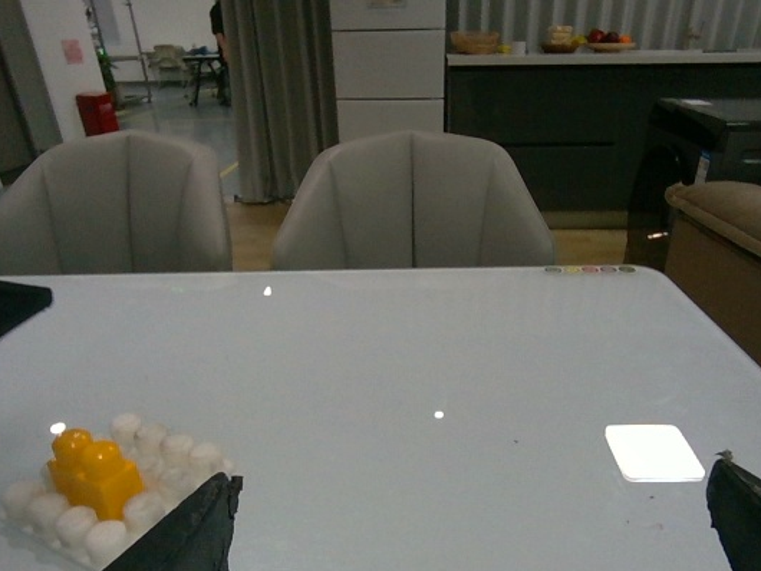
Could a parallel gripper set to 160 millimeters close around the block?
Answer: yes
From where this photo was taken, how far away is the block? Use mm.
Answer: 410 millimeters
